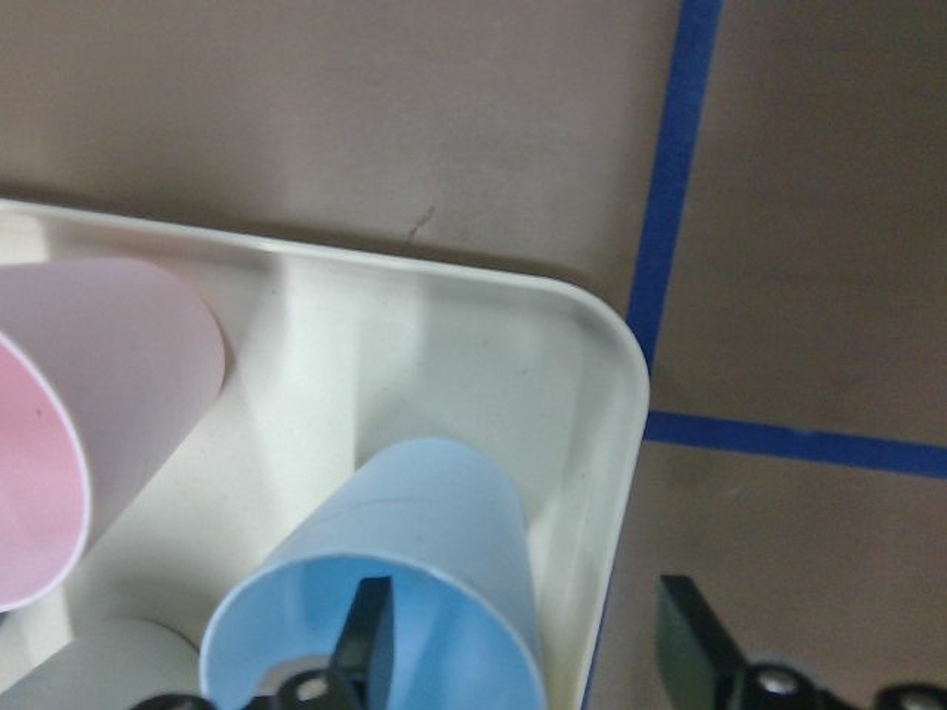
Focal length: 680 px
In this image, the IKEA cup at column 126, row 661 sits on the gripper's left.
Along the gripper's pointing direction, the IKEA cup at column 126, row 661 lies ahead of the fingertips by 67 millimeters.
